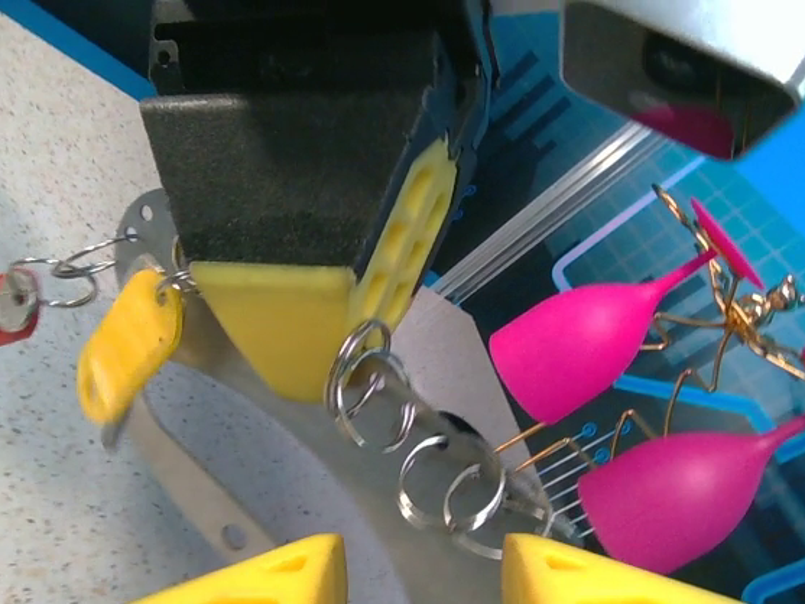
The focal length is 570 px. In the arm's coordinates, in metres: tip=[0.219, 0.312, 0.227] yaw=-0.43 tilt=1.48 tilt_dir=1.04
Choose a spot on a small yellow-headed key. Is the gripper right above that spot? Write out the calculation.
Small yellow-headed key: at (129, 348)
Going straight down, the gripper lands: below the image
Gap right in the image: about -0.052 m
Gap up in the image: about 0.050 m
Image right, in the arm's axes = (cos(yaw), sin(yaw)) = (cos(-0.43), sin(-0.43)) = (0.909, -0.417)
Image up, in the arm's axes = (-sin(yaw), cos(yaw)) = (0.417, 0.909)
Move = gap right * image right + gap up * image up = -0.052 * (0.909, -0.417) + 0.050 * (0.417, 0.909) = (-0.026, 0.067) m
Goal = tip + move = (0.219, 0.312) + (-0.026, 0.067) = (0.193, 0.379) m
Length of the move = sqrt((-0.026)^2 + 0.067^2) = 0.072 m
Lined up (within 0.02 m)? 0.072 >= 0.02, so no
